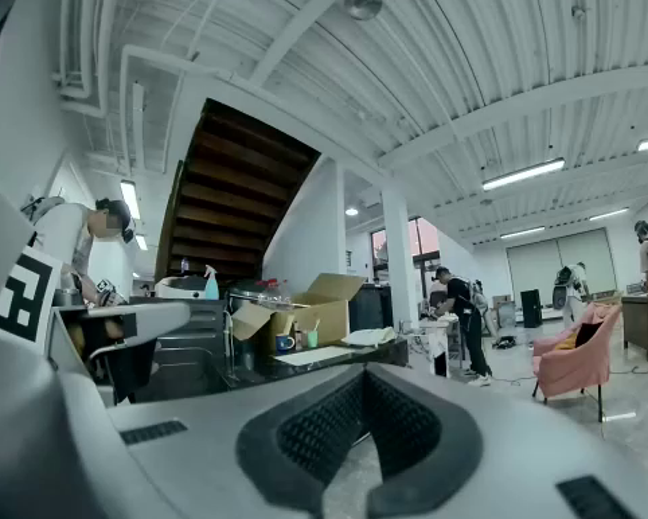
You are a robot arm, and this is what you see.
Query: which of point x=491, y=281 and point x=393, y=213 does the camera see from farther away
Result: Point x=491, y=281.
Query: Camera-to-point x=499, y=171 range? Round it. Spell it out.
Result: Two hundred sixteen centimetres.
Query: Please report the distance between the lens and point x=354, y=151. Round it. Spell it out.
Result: One hundred ninety-nine centimetres.
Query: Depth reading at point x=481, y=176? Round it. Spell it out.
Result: Two hundred thirty-six centimetres.
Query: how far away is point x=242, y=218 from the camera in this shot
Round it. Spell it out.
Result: Two hundred fifty-four centimetres.
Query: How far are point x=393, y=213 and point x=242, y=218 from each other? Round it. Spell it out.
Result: One hundred ninety-one centimetres.
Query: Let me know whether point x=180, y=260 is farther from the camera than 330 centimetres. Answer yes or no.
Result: No.
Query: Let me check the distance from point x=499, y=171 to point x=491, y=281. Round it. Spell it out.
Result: Three hundred thirty-six centimetres.
